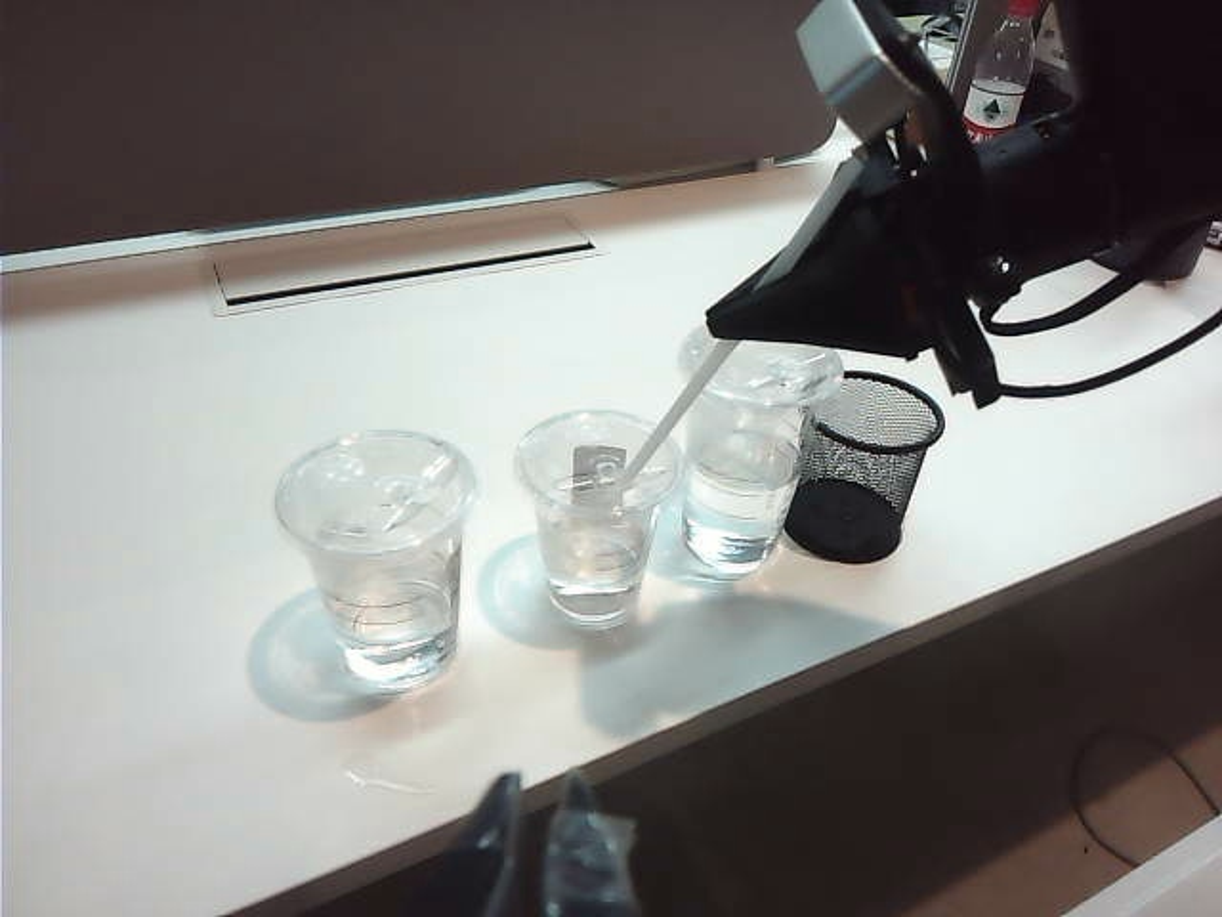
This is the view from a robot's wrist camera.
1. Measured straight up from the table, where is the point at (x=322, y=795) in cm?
~0.0 centimetres
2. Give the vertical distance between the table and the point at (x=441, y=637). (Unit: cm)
~3.1 centimetres
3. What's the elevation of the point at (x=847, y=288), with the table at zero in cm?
~25.3 centimetres
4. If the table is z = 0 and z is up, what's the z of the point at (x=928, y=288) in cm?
~26.3 centimetres
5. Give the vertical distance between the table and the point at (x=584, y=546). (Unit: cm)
~7.3 centimetres
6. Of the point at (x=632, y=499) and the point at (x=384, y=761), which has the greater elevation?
the point at (x=632, y=499)
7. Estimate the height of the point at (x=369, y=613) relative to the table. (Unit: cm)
~7.0 centimetres
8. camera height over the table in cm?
~41.0 centimetres
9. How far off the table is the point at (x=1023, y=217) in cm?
~28.8 centimetres
